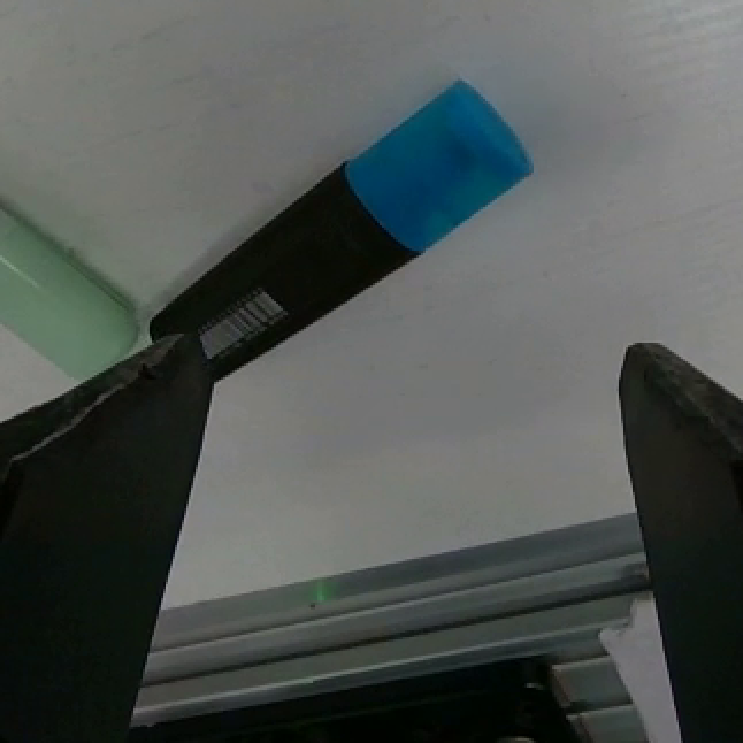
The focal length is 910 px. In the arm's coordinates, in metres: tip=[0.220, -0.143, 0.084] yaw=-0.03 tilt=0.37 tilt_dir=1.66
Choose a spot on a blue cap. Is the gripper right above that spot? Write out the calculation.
Blue cap: pixel (452, 157)
Where the gripper would land: (431, 211)
Gap right in the picture: about 0.005 m
Gap up in the picture: about 0.012 m
Picture right, in the arm's axes = (cos(yaw), sin(yaw)) = (cos(-0.03), sin(-0.03)) = (1.000, -0.030)
Picture up, in the arm's axes = (-sin(yaw), cos(yaw)) = (0.030, 1.000)
Move = gap right * picture right + gap up * picture up = 0.005 * (1.000, -0.030) + 0.012 * (0.030, 1.000) = (0.005, 0.012) m
Target = tip + move = (0.220, -0.143) + (0.005, 0.012) = (0.225, -0.131) m
Distance to move = sqrt(0.005^2 + 0.012^2) = 0.013 m
Lined up (within 0.02 m)? 0.013 < 0.02, so yes
